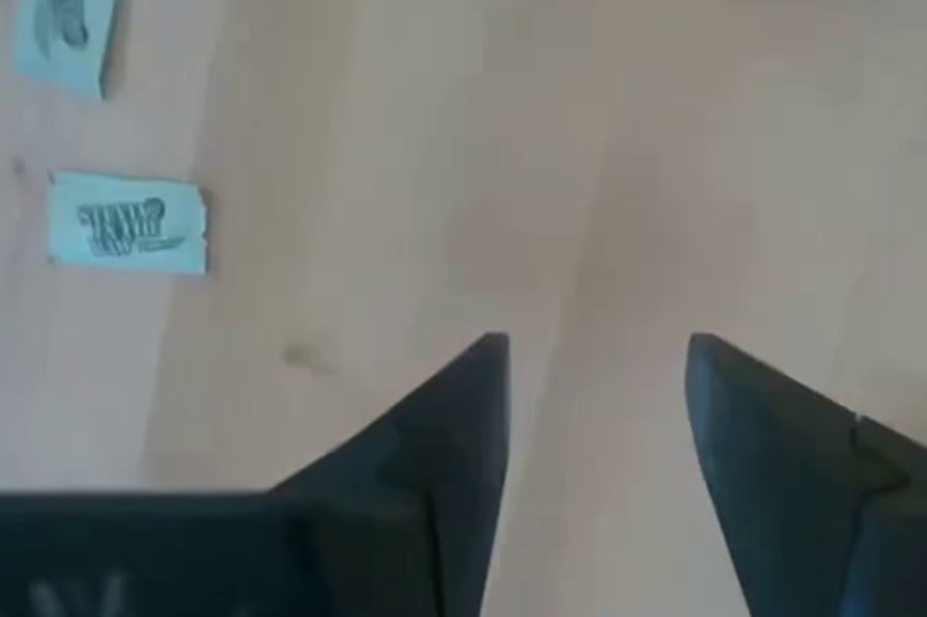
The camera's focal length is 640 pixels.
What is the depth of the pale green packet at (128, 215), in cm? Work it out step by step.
Actual size ≈ 3.1 cm
Opposite edges: (124, 267), (132, 180)
Size in pixels = √((132 − 124)² + (267 − 180)²) = 87 px
Distance = focal length × actual size ÷ size in pixels = 640 × 3.1 ÷ 87 = 22.8 cm
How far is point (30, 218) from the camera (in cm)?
23.2
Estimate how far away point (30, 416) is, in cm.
24.1
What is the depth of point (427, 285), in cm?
22.2
